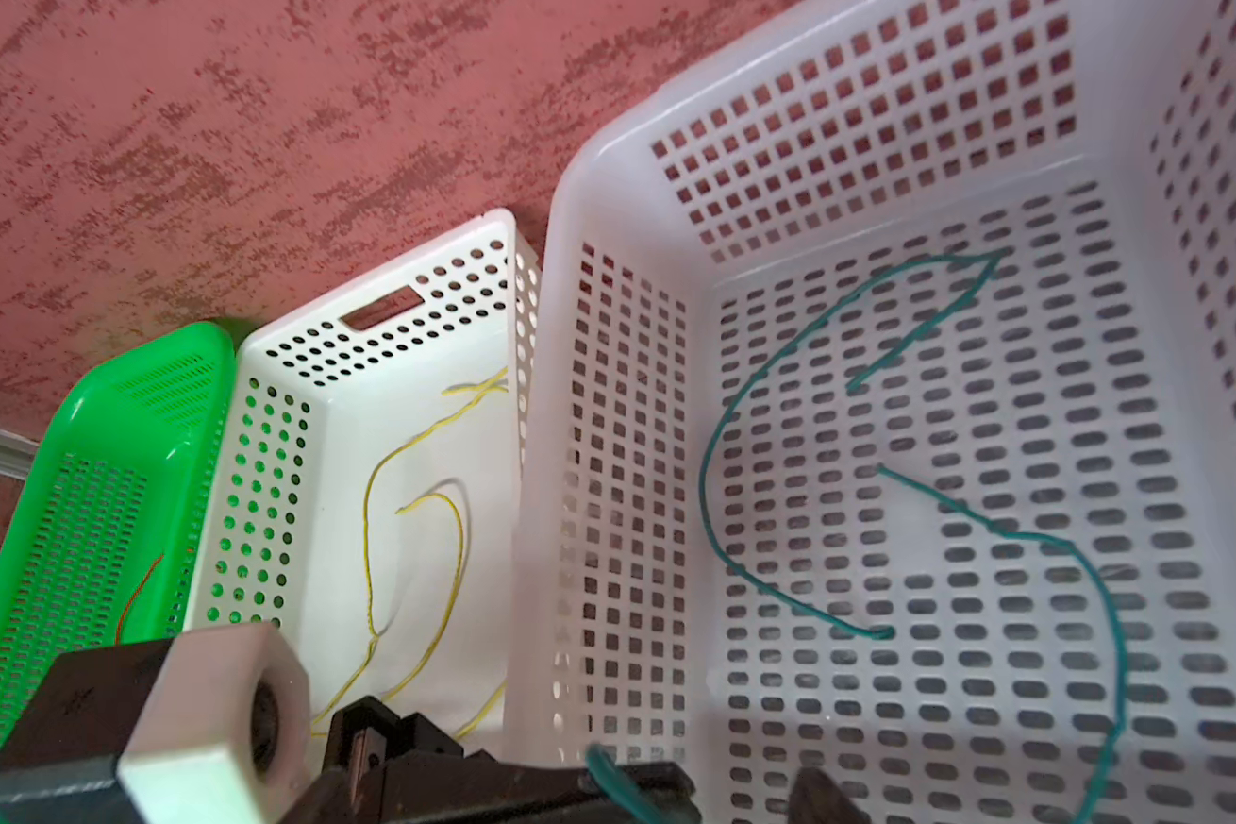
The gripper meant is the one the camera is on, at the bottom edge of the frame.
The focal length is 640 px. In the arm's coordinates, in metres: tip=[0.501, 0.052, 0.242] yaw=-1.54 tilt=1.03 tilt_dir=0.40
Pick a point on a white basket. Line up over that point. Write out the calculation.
White basket: pixel (1145, 92)
Where the gripper would land: (833, 803)
Offset right in the picture ≈ 0.165 m
Offset up in the picture ≈ 0.232 m
Picture right, in the arm's axes = (cos(yaw), sin(yaw)) = (cos(-1.54), sin(-1.54)) = (0.031, -1.000)
Picture up, in the arm's axes = (-sin(yaw), cos(yaw)) = (1.000, 0.031)
Move = offset right * picture right + offset up * picture up = 0.165 * (0.031, -1.000) + 0.232 * (1.000, 0.031) = (0.237, -0.158) m
New position = tip + move = (0.501, 0.052) + (0.237, -0.158) = (0.738, -0.106) m
Length of the move = sqrt(0.237^2 + (-0.158)^2) = 0.285 m
Lined up already (within 0.02 m)? 0.285 >= 0.02, so no
